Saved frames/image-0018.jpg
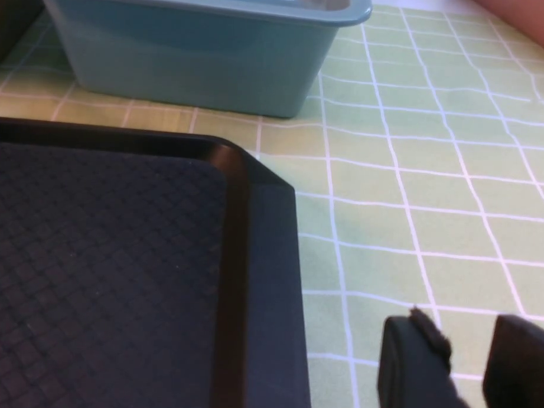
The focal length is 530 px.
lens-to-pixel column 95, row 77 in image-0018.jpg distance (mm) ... 383
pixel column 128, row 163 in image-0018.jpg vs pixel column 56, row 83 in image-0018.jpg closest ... pixel column 128, row 163 in image-0018.jpg
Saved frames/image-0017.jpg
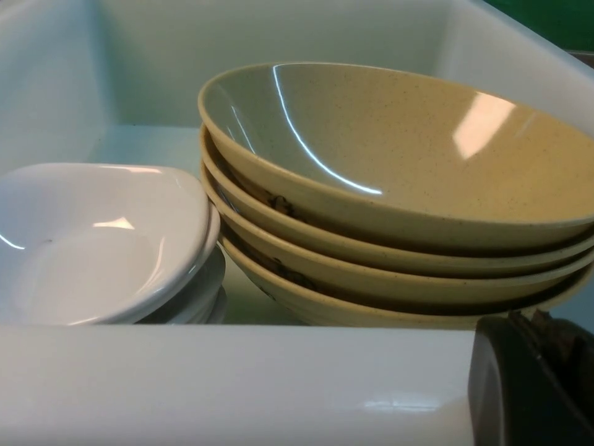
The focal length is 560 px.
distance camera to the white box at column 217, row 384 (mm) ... 123
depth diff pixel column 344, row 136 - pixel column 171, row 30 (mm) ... -168
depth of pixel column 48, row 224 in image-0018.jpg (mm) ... 289
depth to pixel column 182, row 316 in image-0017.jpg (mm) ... 256
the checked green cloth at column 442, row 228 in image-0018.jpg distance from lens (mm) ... 324
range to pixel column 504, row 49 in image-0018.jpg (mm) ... 523
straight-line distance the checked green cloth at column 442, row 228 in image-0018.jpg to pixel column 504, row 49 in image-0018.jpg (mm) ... 283
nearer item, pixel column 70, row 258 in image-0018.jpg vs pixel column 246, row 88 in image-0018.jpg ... pixel column 70, row 258 in image-0018.jpg
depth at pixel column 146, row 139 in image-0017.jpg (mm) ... 586
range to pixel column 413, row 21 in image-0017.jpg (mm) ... 562
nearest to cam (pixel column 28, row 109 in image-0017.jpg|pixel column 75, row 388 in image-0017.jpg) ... pixel column 75, row 388 in image-0017.jpg
